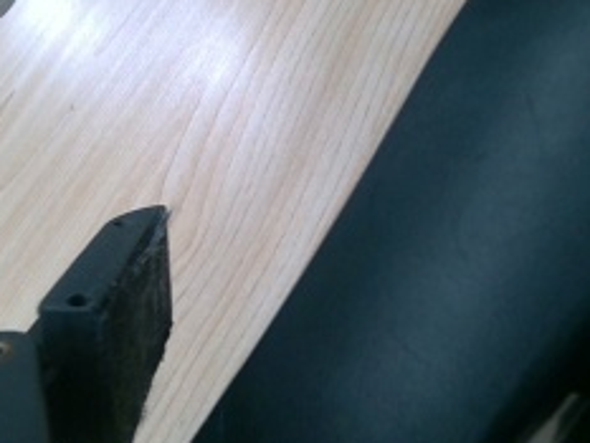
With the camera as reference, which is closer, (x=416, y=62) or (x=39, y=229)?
(x=416, y=62)

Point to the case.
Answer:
[512, 226]

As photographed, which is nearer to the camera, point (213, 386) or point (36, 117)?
point (213, 386)

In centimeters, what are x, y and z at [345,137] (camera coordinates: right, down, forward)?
(1.8, -3.0, 19.7)

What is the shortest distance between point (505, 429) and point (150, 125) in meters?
0.215

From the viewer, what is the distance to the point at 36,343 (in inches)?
2.88

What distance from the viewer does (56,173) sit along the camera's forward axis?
0.259 metres

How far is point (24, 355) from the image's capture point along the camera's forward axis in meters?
0.068

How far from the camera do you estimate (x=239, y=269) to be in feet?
0.624

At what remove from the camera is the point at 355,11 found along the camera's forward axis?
0.225 meters

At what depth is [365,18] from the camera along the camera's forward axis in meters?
0.220

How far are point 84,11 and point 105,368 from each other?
305 mm

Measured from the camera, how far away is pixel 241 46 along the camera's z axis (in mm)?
245

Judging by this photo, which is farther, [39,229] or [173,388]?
[39,229]

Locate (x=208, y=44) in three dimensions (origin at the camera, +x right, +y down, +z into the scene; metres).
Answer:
(-0.041, -0.083, 0.255)

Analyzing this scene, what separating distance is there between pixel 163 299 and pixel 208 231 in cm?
9.4

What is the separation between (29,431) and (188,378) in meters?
0.127

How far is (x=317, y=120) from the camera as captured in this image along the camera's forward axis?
20.6 centimetres
